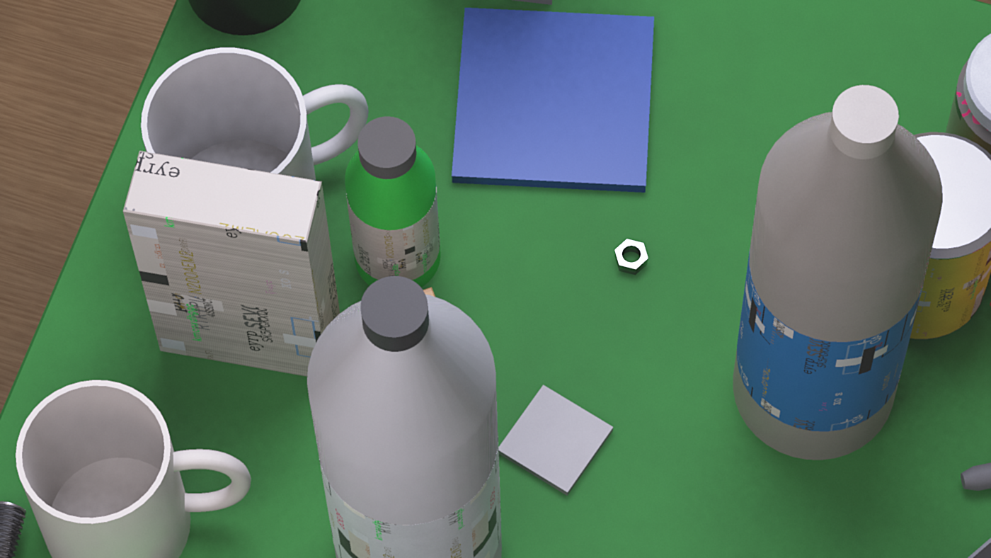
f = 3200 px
depth reading for the box at pixel x=232, y=260	5 ft
depth at the tile at pixel x=553, y=100	6 ft
camera-to-point x=124, y=532 distance	5 ft
estimated depth of the bottle at pixel x=834, y=277	5 ft
